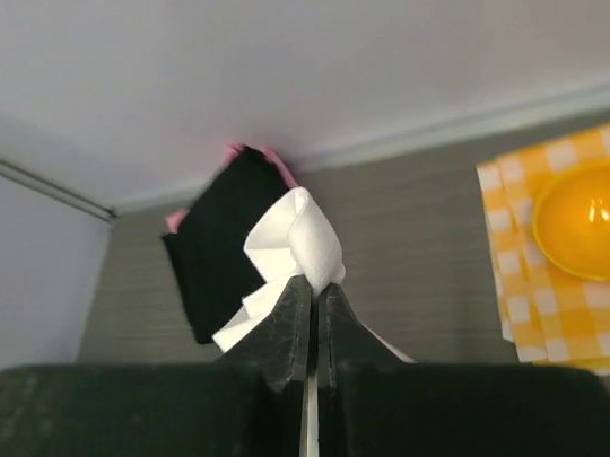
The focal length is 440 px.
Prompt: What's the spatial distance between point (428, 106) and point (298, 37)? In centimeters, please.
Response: 18.5cm.

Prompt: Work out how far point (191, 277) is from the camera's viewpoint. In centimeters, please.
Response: 61.7cm.

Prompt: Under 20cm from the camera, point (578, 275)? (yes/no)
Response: No.

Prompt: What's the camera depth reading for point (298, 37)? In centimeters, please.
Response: 47.2cm.

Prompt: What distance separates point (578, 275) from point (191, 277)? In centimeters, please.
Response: 46.6cm.

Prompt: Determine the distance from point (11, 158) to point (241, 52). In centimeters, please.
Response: 55.1cm.

